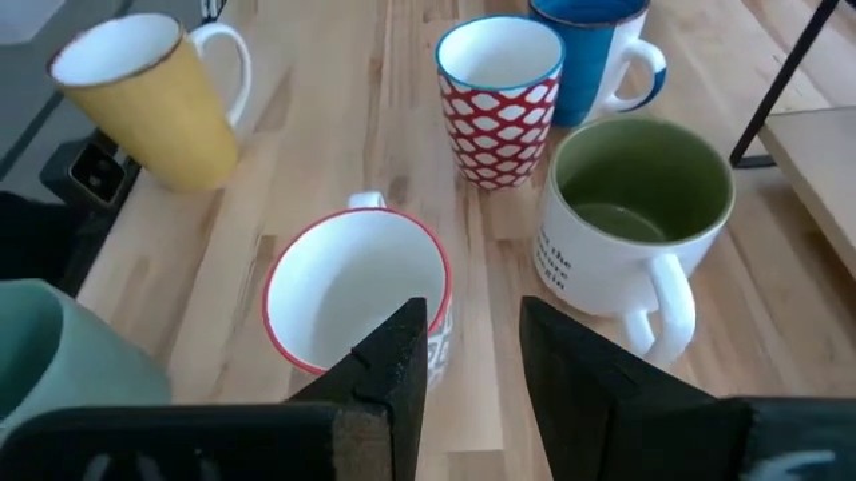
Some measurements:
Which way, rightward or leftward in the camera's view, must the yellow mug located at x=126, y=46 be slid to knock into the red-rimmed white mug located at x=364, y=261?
rightward
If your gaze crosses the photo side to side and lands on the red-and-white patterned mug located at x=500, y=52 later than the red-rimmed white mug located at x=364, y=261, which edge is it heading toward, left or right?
right
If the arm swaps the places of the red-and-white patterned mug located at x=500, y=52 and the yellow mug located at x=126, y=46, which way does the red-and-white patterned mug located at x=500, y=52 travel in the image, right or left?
left
